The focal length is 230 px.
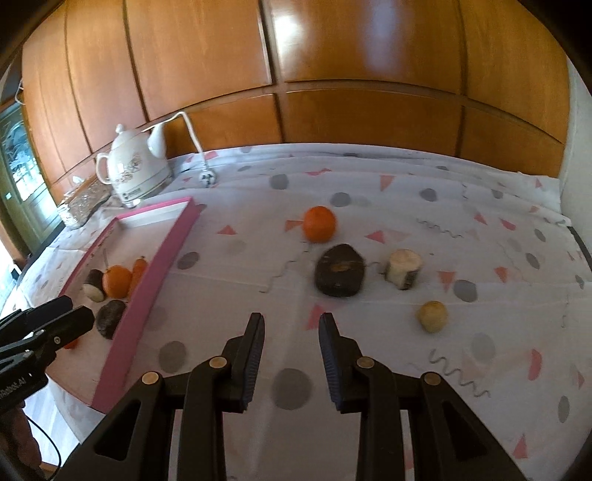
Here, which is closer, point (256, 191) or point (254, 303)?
point (254, 303)

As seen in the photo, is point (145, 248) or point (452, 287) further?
point (145, 248)

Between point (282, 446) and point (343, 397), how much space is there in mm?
89

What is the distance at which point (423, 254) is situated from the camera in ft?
0.713

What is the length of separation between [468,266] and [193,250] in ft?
1.047

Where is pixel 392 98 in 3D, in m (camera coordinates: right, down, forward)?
(0.193, -0.304, 0.325)

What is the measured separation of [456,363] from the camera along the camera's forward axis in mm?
129

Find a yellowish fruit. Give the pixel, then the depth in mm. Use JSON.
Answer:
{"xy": [432, 315], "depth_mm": 147}

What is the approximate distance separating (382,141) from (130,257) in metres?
0.495

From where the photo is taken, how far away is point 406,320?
0.166 metres

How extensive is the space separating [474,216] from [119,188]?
26.56 inches

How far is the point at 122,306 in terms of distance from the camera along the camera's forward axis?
0.583 feet

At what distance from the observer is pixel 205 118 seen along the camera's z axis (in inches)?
17.06

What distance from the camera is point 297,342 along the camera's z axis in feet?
0.545

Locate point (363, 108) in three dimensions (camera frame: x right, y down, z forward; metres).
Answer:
(0.141, -0.290, 0.356)

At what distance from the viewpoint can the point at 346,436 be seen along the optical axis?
109 millimetres

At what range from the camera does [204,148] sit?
1.609ft

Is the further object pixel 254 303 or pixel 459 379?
pixel 254 303
